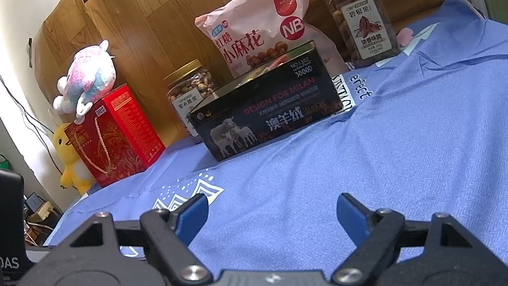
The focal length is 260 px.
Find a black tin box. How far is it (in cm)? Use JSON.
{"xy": [267, 109], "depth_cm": 34.6}
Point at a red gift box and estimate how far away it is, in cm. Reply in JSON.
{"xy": [115, 134], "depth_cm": 52.1}
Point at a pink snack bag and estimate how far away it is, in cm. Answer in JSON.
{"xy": [264, 25], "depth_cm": 44.7}
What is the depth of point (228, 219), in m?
0.246
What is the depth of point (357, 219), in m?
0.106
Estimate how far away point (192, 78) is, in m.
0.502
